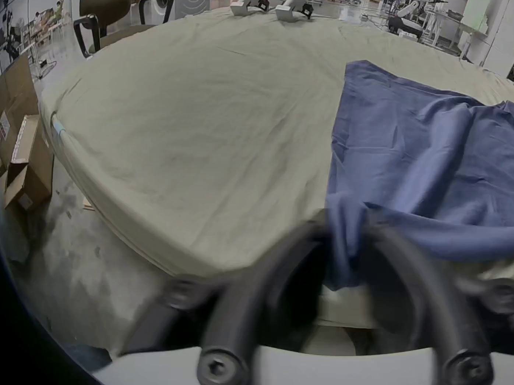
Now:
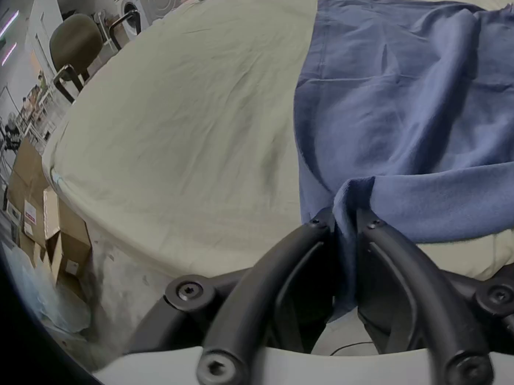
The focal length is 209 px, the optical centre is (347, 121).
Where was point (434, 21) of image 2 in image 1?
[436, 112]
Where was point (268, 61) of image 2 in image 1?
[302, 114]
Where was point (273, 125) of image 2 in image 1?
[305, 173]
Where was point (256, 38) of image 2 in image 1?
[291, 86]
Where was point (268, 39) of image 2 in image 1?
[302, 91]
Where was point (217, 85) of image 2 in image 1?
[256, 120]
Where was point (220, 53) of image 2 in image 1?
[258, 88]
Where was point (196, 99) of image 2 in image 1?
[236, 126]
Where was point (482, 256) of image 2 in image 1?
hidden
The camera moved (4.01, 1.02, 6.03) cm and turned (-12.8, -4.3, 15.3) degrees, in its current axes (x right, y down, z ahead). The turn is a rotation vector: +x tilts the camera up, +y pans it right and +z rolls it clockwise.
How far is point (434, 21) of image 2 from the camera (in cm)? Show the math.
Same point in image 1: (436, 112)
Lens distortion: too large to triangulate
Estimated depth ≈ 28.4 cm
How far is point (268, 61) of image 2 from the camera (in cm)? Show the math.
Same point in image 1: (302, 114)
Lens distortion: too large to triangulate
Estimated depth ≈ 22.3 cm
